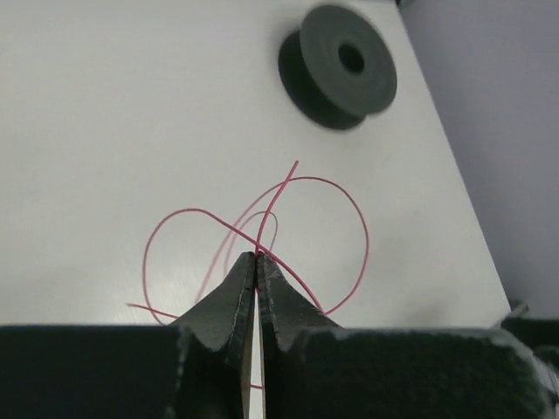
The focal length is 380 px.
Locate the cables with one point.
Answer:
(278, 202)

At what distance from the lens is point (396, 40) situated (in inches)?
31.22

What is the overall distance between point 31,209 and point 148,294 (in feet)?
0.508

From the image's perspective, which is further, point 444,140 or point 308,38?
point 444,140

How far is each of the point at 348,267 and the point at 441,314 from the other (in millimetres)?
220

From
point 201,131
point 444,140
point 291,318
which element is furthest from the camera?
point 444,140

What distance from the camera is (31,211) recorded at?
0.387 m

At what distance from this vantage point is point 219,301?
92 millimetres

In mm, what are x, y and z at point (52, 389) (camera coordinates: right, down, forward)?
(-18, 14, 29)

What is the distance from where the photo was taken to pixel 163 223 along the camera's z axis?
45.8 cm

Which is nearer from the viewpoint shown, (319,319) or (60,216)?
(319,319)

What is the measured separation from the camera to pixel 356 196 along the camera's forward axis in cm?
63.6

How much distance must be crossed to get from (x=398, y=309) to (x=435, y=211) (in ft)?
0.705

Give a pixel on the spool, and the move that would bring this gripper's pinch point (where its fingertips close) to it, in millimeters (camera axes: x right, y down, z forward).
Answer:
(341, 65), offset (104, -242, 443)

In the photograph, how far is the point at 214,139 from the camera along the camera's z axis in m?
0.521

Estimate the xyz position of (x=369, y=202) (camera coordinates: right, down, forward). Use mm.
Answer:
(150, -12, 647)

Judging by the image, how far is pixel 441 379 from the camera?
31 mm

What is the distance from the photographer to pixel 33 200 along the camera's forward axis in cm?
39.0

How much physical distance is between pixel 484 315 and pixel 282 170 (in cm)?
49.9
